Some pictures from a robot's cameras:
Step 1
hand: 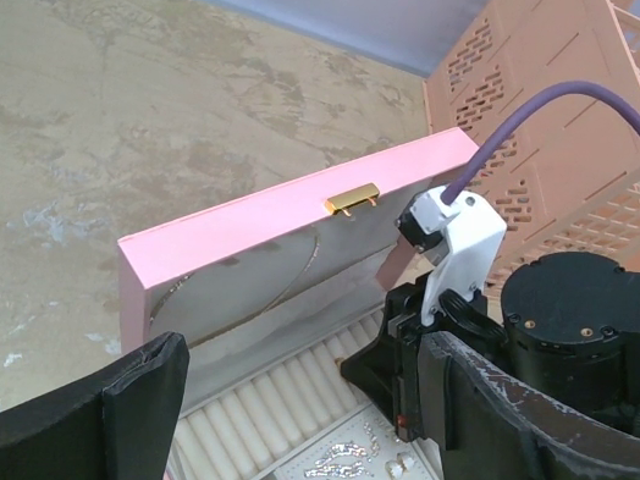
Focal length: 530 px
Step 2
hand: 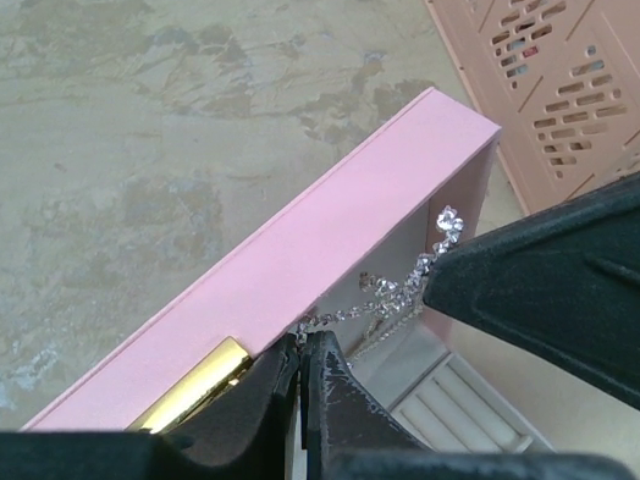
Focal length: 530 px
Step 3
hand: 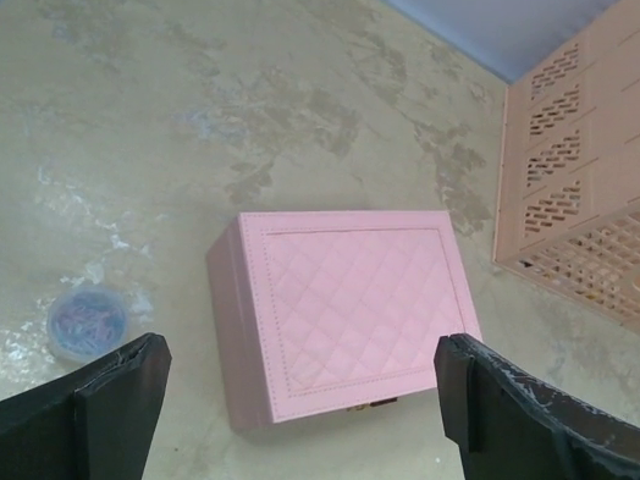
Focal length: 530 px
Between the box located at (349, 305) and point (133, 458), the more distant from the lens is the box located at (349, 305).
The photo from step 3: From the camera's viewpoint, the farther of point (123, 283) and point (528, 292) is point (528, 292).
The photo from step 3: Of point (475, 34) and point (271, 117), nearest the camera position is point (271, 117).
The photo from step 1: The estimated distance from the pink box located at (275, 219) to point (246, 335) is 13 centimeters.
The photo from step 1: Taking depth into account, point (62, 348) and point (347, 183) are 28 centimeters apart.
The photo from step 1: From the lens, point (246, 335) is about 35 centimeters away.
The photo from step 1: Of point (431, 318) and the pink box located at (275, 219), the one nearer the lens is the pink box located at (275, 219).
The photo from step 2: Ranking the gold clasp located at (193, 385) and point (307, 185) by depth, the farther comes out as point (307, 185).
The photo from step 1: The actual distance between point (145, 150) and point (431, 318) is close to 35 centimeters.
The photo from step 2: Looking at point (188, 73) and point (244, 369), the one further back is point (188, 73).
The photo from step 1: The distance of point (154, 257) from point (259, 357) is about 19 centimeters.
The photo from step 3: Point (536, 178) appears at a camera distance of 69 centimeters.
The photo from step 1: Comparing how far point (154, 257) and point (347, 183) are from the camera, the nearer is point (154, 257).
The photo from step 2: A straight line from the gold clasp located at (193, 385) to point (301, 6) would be 45 centimeters long.
